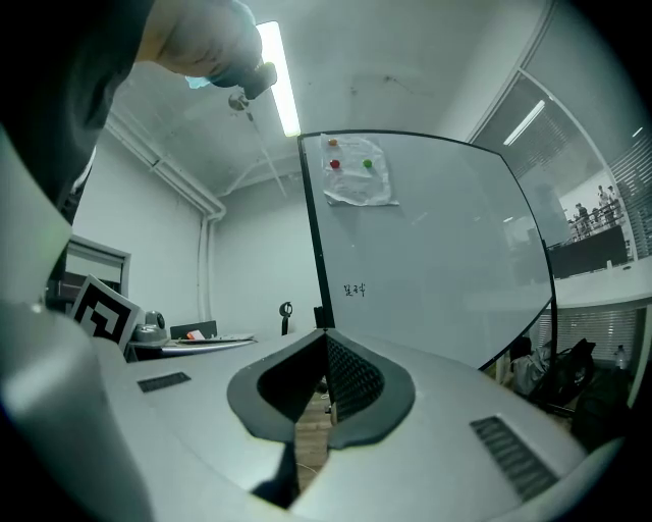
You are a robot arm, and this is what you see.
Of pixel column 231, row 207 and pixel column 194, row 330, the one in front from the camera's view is pixel column 194, row 330.
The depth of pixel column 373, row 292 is 1.1 ft.
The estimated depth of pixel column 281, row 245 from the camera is 7.7 ft.
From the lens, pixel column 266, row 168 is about 8.1 ft away.
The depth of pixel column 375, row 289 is 1.1 ft.
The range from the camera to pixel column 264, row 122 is 5.6 ft.
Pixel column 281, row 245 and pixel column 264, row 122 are 6.2 ft apart.
